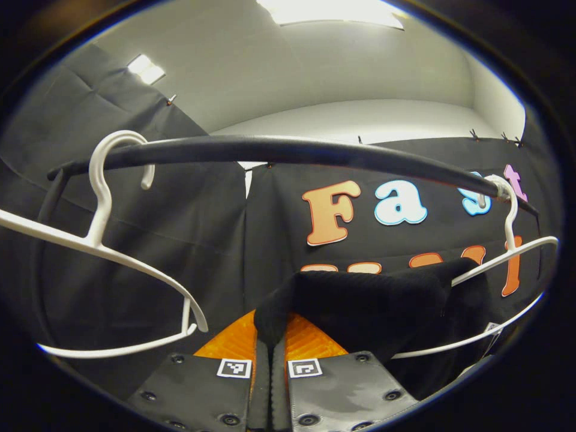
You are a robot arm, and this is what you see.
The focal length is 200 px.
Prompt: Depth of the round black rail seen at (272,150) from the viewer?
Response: Approx. 0.104 meters.

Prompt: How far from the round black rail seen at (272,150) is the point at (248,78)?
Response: Approx. 1.776 meters.

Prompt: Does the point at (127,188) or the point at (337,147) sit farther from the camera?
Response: The point at (127,188).

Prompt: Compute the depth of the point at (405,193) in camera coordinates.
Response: Approx. 0.721 meters.

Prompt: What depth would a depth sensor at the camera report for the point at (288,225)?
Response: Approx. 0.901 meters.

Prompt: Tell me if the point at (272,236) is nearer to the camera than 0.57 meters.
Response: No.

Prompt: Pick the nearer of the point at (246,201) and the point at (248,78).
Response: The point at (246,201).

